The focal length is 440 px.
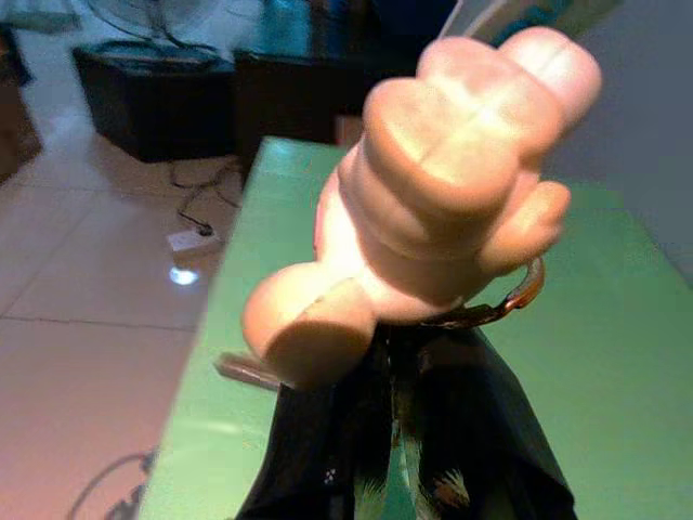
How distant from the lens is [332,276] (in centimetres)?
6.3

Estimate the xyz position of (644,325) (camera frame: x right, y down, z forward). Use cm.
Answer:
(25.0, 5.7, 36.4)

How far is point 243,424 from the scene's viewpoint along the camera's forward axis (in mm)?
262

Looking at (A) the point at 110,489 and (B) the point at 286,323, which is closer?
(B) the point at 286,323

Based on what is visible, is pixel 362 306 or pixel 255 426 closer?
pixel 362 306

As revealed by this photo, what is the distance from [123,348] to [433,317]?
0.938 m

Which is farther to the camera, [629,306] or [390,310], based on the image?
[629,306]

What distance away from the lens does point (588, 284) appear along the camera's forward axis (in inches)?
15.54

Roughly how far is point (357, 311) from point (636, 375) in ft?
1.137

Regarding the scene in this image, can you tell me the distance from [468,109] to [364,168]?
0.016 m

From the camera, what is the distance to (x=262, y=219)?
0.410 metres

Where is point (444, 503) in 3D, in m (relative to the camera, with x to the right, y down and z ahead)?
(0.014, 0.036, 0.064)

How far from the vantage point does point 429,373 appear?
0.210 feet

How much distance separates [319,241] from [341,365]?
0.064ft

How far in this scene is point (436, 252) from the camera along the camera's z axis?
60mm

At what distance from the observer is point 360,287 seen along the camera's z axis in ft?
0.210

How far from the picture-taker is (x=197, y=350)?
0.297m

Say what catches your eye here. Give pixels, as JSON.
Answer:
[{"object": "thin brownish metal ring", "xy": [509, 302]}, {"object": "pale peach rubbery figure charm", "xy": [434, 185]}]
